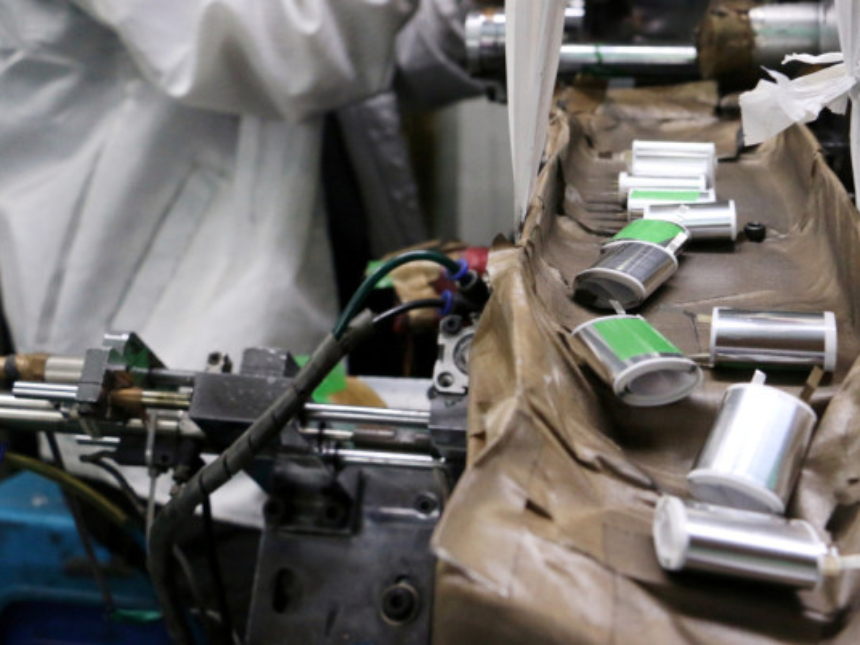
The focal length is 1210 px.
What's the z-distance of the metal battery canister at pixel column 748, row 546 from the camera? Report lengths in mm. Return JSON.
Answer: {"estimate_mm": 461}
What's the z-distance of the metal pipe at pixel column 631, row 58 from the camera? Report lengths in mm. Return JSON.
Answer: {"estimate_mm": 993}
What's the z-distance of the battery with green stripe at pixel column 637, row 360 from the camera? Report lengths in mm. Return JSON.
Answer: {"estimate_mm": 546}
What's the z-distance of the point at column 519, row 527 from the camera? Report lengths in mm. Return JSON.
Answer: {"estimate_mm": 466}
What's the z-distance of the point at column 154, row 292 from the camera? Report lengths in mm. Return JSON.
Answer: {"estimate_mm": 1149}
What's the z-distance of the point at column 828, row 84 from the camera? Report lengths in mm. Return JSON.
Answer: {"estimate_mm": 661}
